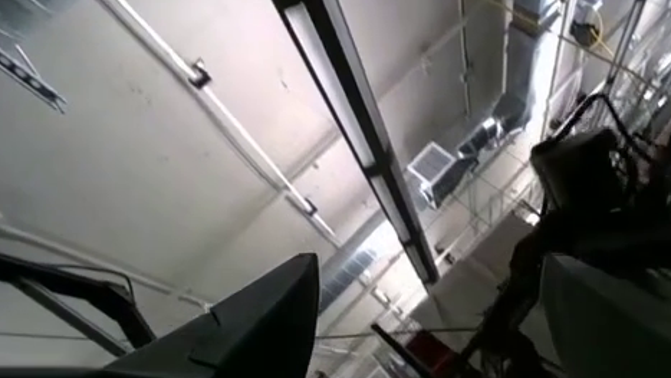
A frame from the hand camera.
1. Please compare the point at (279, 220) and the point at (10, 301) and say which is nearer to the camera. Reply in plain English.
The point at (10, 301) is closer.
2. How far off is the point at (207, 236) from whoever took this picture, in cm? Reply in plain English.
290 cm.
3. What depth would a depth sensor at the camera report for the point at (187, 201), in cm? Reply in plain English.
Close to 265 cm.
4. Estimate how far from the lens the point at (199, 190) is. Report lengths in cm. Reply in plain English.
265 cm from the camera.
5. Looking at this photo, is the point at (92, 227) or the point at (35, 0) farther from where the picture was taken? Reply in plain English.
I think the point at (92, 227).
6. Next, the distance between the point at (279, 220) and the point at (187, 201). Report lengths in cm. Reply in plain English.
~76 cm
